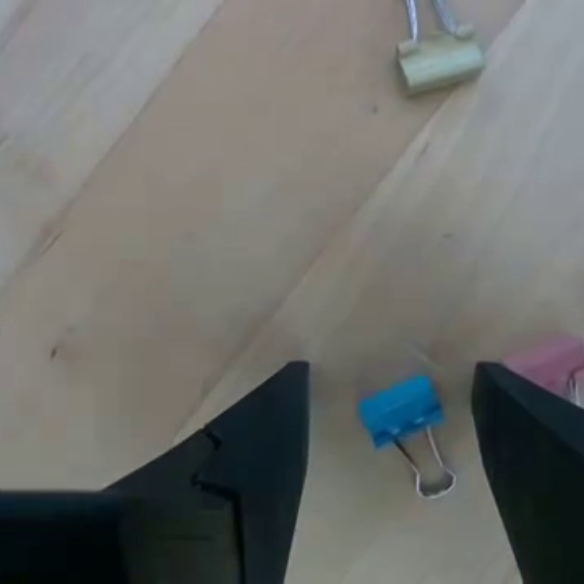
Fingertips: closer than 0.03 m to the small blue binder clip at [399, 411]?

Yes.

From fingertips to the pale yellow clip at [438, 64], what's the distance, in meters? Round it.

0.06 m.

